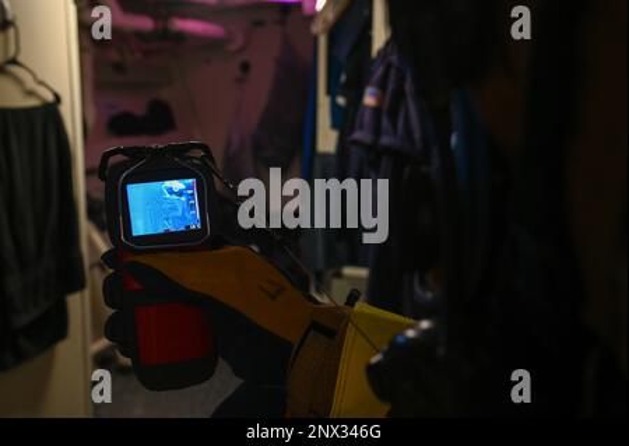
Q1. am i right that the point at column 529, row 364 is further from camera than the camera display screen
A1. nope

Q2. How far is the camera display screen at column 164, row 207 away from the thermal imaging camera at column 161, row 224 (cm)?
A2. about 1.9 centimeters

Q3. Tell me if the thermal imaging camera at column 161, row 224 is nearer to the camera than 52 centimeters.
A3. nope

Q4. Order the point at column 116, row 229 and the point at column 529, row 353 by distance to the camera: which is closest?
A4. the point at column 529, row 353

